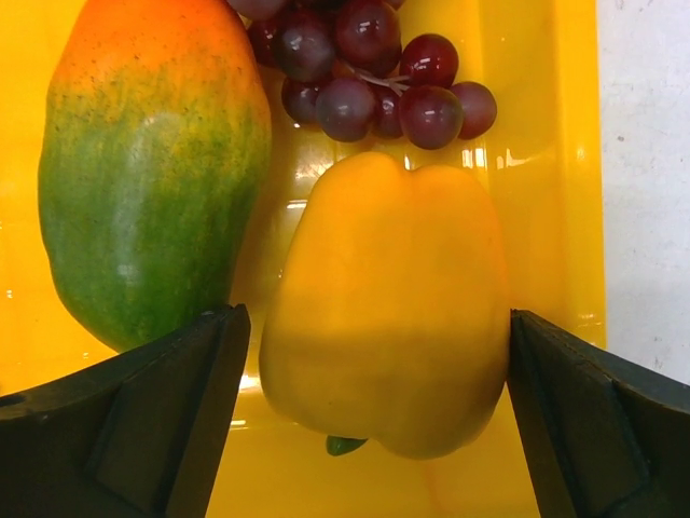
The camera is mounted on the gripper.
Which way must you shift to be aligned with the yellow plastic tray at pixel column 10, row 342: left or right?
left
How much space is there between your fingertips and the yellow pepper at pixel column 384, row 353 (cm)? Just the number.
3.4
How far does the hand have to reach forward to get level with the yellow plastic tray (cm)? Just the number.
0.8
